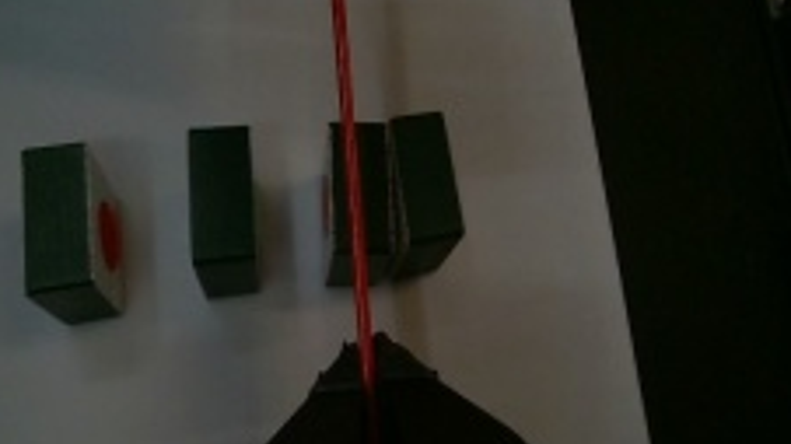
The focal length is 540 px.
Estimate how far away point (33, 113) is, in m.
0.200
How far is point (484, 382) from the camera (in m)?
0.201
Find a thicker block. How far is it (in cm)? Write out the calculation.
Location: (428, 225)
Edges: (396, 195), (455, 192)
Size in the image = √((455 - 396)² + (195 - 192)²) = 59 px
Actual size ≈ 1.9 cm
Depth = focal length × actual size / size in the image = 540 × 1.9 / 59 = 17.4 cm
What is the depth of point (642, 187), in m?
0.221
